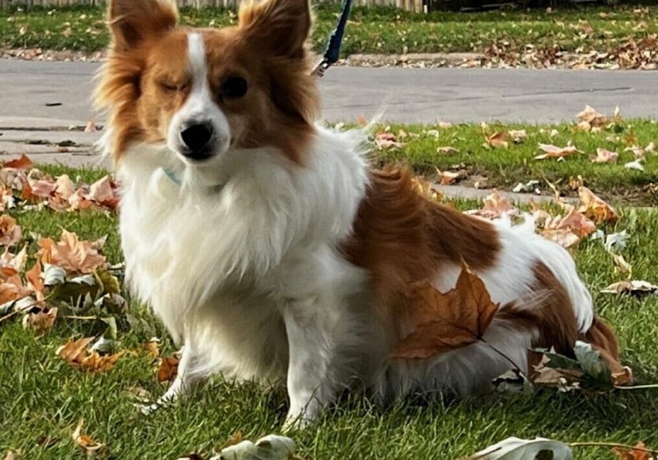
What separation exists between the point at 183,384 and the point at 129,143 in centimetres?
78

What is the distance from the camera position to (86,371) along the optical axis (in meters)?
3.31

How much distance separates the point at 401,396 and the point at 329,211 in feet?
2.07

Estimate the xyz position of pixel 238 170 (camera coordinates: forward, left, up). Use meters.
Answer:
(3.13, 0.27, 0.18)

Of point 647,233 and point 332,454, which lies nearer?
point 332,454

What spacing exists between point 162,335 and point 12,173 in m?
2.81

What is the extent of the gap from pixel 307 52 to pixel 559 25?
17.3 metres

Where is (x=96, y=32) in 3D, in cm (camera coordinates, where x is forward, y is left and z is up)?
(1920, 425, 362)

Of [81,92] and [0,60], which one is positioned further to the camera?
[0,60]

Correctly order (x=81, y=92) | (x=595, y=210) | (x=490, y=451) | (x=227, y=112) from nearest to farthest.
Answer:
(x=490, y=451) → (x=227, y=112) → (x=595, y=210) → (x=81, y=92)

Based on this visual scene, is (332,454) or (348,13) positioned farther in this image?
(348,13)

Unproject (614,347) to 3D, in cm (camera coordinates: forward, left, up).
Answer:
(348, -94, -39)

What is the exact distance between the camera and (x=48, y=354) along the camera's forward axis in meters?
3.40

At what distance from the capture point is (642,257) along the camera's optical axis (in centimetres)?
461

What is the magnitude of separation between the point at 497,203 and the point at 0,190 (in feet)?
8.69

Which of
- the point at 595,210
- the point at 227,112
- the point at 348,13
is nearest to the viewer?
the point at 227,112

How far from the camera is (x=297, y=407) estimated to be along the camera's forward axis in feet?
10.2

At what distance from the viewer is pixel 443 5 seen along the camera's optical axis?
24.6 meters

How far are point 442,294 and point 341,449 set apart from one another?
25.4 inches

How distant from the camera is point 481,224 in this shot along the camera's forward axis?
355 centimetres

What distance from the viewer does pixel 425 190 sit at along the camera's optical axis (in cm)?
450

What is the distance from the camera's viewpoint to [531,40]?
17750 mm

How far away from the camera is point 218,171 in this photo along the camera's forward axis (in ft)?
10.3
